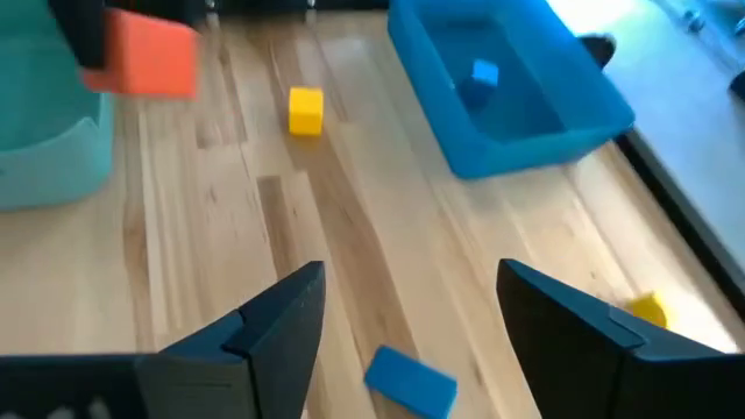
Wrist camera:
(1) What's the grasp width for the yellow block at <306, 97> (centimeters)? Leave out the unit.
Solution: 3.0
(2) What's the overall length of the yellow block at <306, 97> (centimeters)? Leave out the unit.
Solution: 4.2
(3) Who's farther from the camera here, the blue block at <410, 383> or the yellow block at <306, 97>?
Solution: yellow block
